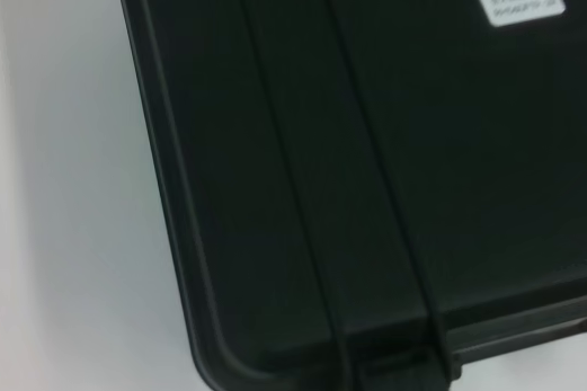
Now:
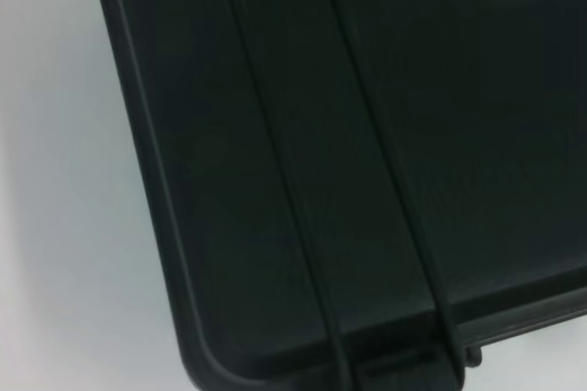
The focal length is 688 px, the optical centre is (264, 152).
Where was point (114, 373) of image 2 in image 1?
[113, 382]
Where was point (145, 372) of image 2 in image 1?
[143, 382]
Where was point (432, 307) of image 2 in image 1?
[424, 313]
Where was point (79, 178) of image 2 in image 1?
[86, 196]
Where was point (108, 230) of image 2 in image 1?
[112, 246]
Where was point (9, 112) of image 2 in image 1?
[23, 131]
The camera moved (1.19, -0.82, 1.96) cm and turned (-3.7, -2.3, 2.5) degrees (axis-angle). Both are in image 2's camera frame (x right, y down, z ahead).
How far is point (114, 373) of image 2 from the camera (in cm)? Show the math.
In image 1: (113, 382)
Lens distortion: small
With the camera's turn undone = (113, 382) rotated by (3.7, 2.3, -2.5) degrees = (153, 338)
Parallax in x = 153 - 114 = 39 px
Pixels from centre = 153 - 264 = -111 px
Depth = (focal length * move right - pixels from centre * move ahead) / parallax = (688 * 1.19 - (-111) * 1.96) / 39 = (818.72 - (-217.56)) / 39 = 1036.28 / 39 = 26.6 cm
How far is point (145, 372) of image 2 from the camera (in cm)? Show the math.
In image 1: (143, 382)
Lens distortion: small
With the camera's turn undone = (143, 382) rotated by (3.7, 2.3, -2.5) degrees = (182, 337)
Parallax in x = 182 - 145 = 37 px
Pixels from centre = 182 - 264 = -82 px
Depth = (focal length * move right - pixels from centre * move ahead) / parallax = (688 * 1.19 - (-82) * 1.96) / 37 = (818.72 - (-160.72)) / 37 = 979.44 / 37 = 26.5 cm
